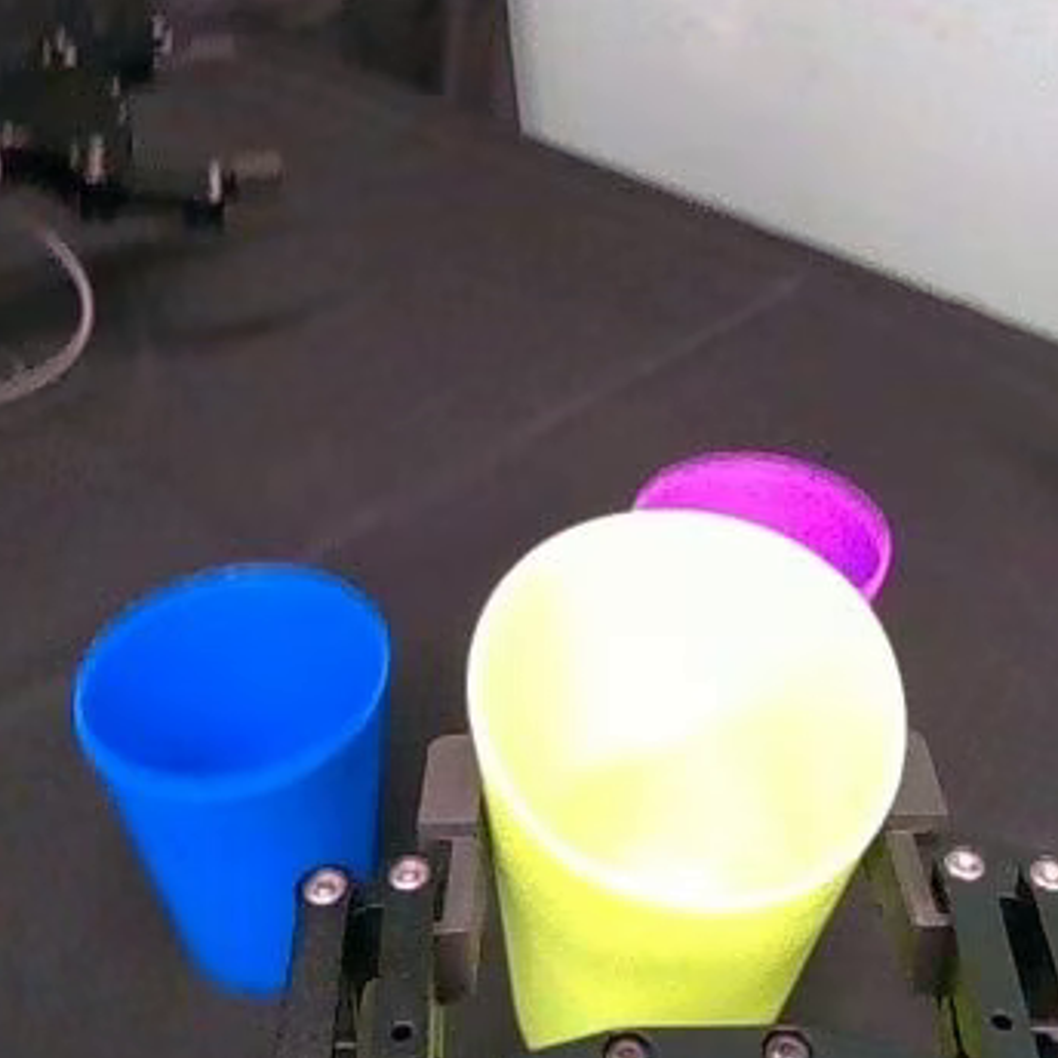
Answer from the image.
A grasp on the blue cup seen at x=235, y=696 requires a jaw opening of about 2 inches.
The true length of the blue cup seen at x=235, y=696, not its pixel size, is 4 inches.
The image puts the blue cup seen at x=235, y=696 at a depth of 11 inches.
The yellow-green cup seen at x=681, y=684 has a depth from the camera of 7 inches.
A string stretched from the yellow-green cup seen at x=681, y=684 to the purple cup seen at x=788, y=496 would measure 6 inches.
